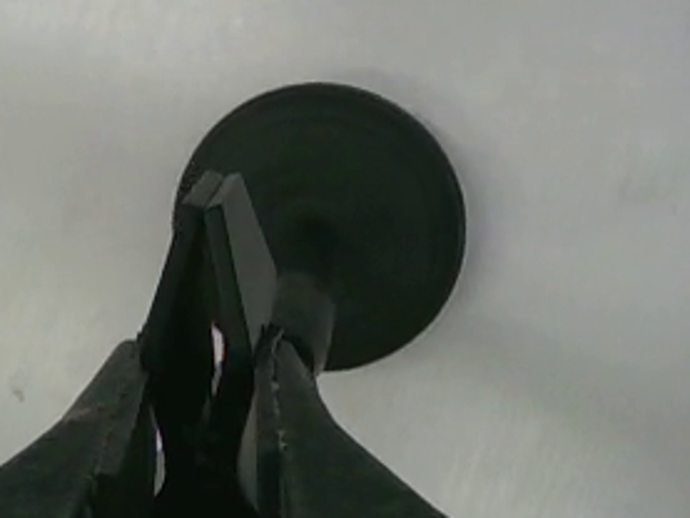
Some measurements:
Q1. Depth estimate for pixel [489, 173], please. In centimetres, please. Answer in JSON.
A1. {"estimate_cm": 38.5}

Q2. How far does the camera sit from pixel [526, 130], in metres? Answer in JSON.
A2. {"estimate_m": 0.381}

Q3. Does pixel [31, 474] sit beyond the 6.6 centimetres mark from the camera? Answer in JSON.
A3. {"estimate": true}

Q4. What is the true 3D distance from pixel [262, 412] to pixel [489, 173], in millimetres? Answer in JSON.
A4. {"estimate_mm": 286}

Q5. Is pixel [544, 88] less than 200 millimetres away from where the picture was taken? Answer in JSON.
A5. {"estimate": false}

